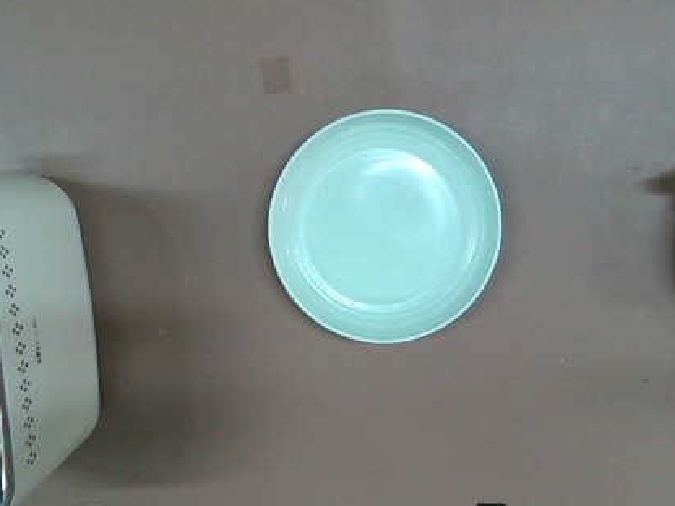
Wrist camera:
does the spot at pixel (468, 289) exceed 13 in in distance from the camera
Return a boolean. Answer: True
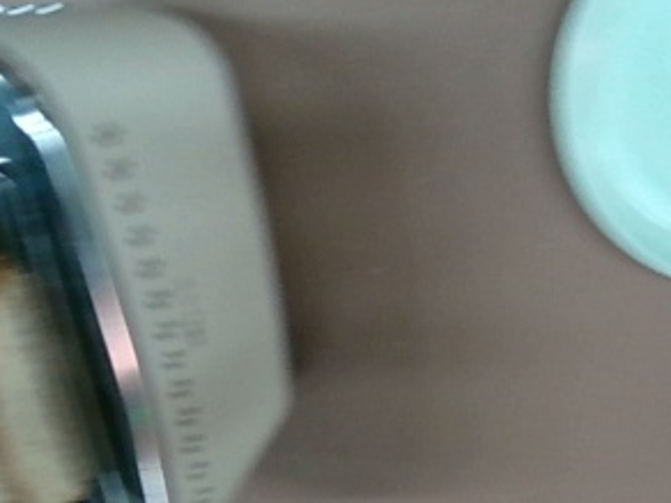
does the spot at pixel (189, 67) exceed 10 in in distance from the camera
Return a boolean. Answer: True
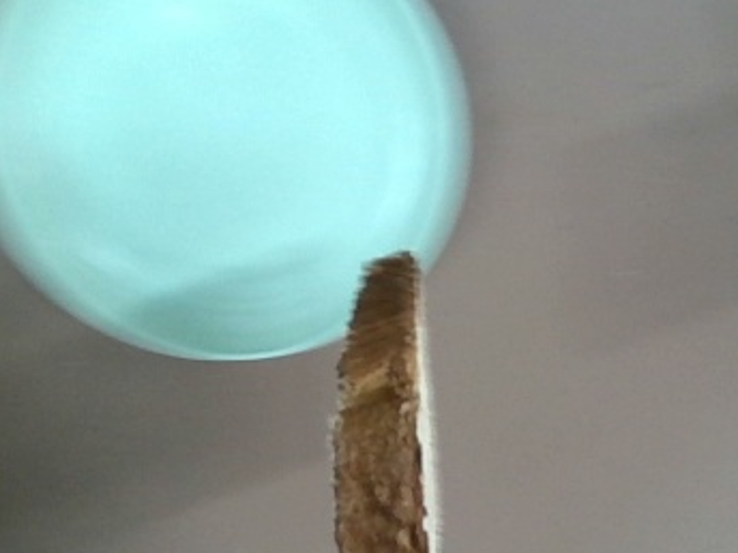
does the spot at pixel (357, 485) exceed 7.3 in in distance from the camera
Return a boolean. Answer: False
